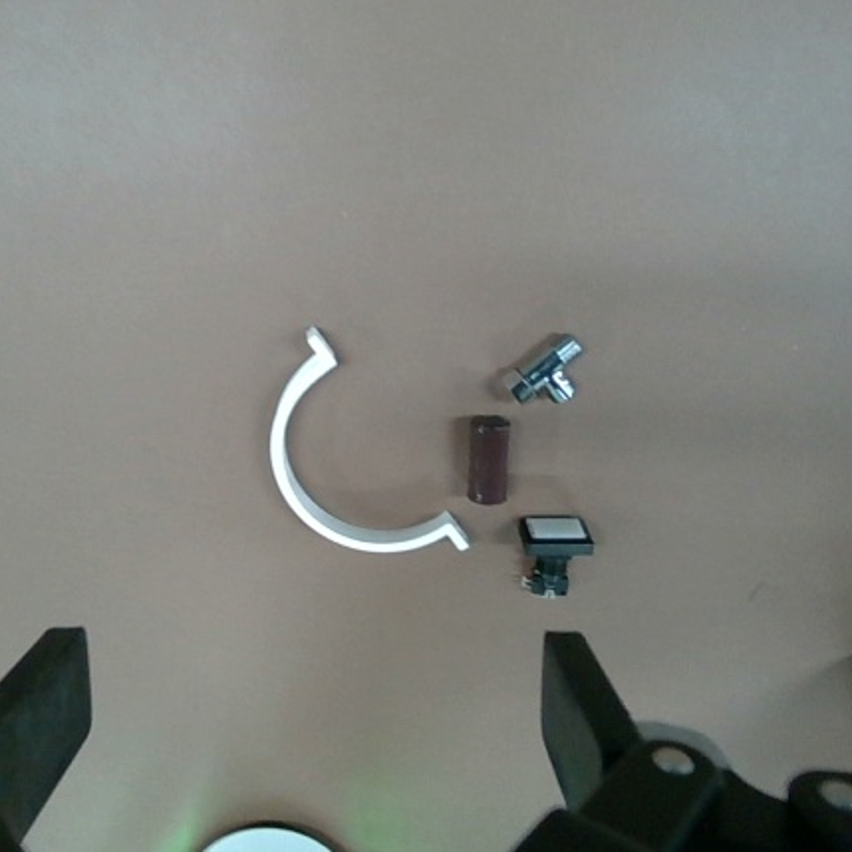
How far ahead of the fingertips, along the approach axis, is the white curved clamp? Answer in a sentence.
Answer: I'd say 0.411 m.
does the gripper need to shift right to line up with the white curved clamp
True or false?
Answer: True
